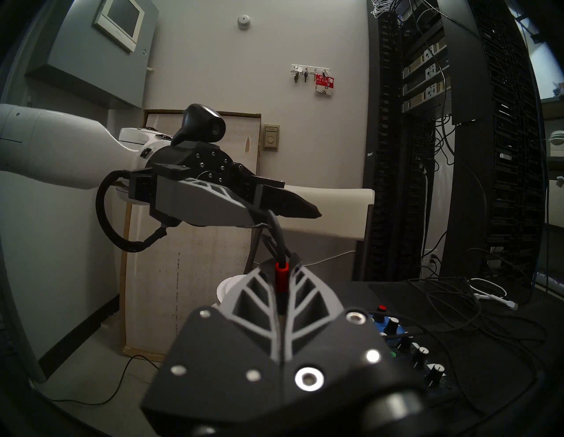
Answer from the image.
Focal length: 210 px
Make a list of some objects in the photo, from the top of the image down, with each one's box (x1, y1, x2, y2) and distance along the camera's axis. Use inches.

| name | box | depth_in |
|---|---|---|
| white round object | [237, 15, 250, 29] | 40.2 |
| red tag | [315, 73, 334, 95] | 43.6 |
| beige wall switch | [263, 124, 280, 151] | 44.6 |
| beige chair | [245, 185, 375, 280] | 33.8 |
| white round object | [216, 275, 246, 303] | 30.3 |
| blue audio mixer | [371, 305, 460, 406] | 5.4 |

